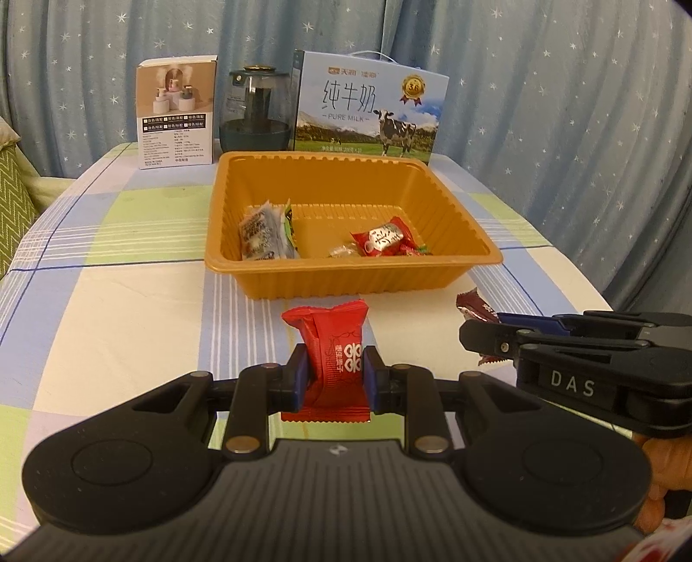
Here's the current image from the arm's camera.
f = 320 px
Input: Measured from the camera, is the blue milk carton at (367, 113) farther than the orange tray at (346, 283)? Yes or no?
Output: yes
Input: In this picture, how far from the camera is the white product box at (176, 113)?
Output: about 43.2 cm
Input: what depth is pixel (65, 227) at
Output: about 31.6 cm
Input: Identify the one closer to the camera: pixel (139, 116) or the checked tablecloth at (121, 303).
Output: the checked tablecloth at (121, 303)
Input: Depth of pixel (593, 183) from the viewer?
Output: about 81.6 cm
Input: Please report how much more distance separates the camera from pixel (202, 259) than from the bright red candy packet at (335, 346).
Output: about 17.2 cm
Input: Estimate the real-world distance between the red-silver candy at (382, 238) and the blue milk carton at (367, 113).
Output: about 30.4 cm
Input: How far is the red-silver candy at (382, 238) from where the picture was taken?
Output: about 34.7 cm
